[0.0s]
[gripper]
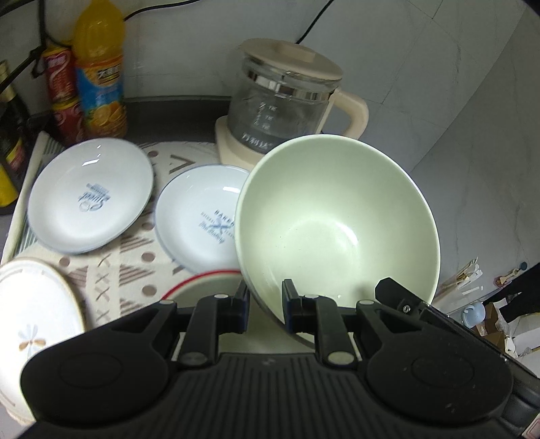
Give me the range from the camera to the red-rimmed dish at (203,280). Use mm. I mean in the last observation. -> 194 mm
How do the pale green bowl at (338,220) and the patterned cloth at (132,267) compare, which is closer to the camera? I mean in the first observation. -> The pale green bowl
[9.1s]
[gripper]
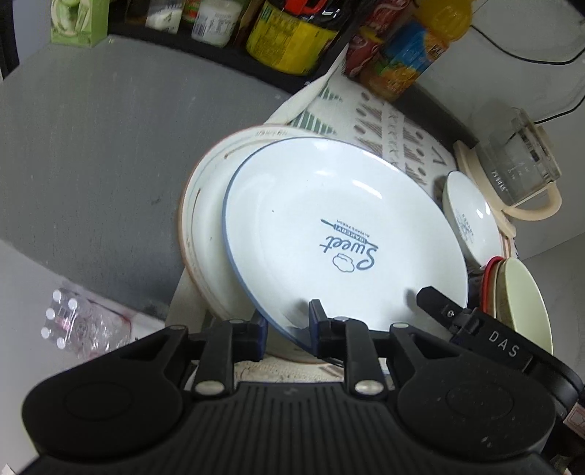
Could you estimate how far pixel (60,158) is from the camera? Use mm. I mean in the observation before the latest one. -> 282 mm
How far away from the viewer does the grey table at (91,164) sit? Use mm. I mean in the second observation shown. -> 180 mm
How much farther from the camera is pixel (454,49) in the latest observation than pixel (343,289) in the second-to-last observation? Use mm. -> 146 mm
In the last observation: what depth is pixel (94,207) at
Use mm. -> 172 mm
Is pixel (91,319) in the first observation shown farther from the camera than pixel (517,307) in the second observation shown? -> Yes
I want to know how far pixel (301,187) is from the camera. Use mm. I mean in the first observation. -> 183 mm
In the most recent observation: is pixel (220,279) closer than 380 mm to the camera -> Yes
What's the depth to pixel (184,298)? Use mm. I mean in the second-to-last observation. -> 186 mm
